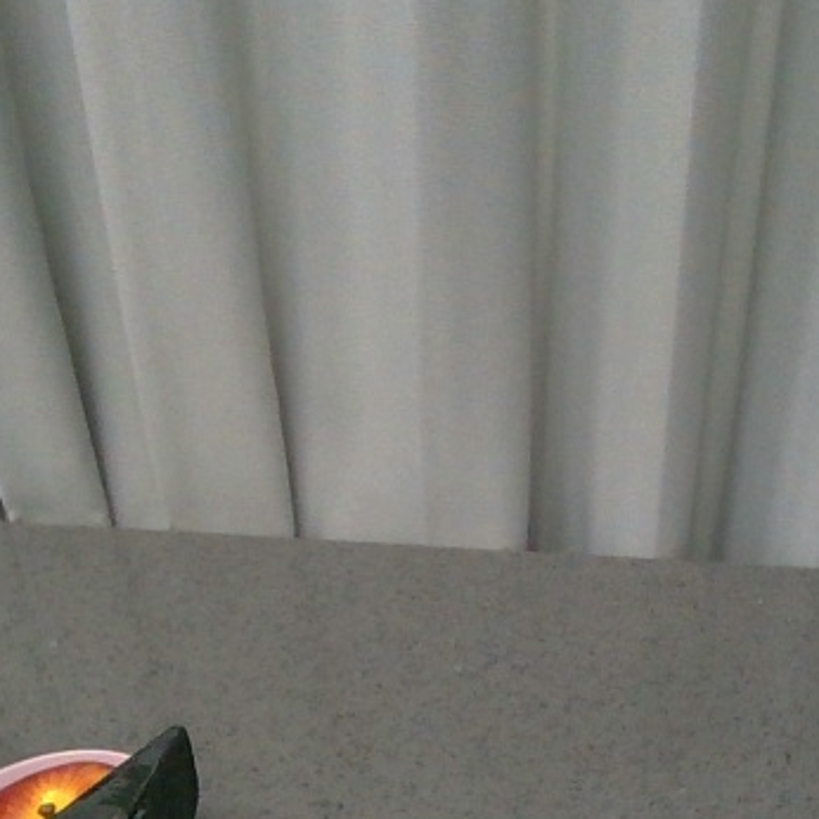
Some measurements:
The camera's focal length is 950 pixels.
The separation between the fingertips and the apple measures 0.383 metres.
